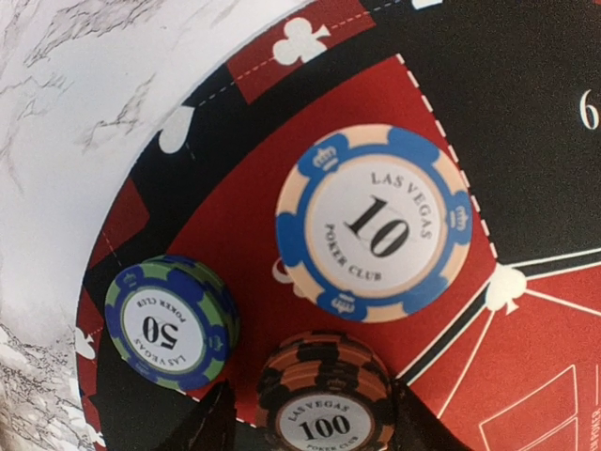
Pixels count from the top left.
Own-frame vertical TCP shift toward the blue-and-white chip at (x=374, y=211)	up
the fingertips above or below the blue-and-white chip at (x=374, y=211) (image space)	below
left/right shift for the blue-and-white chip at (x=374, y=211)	12 mm to the right
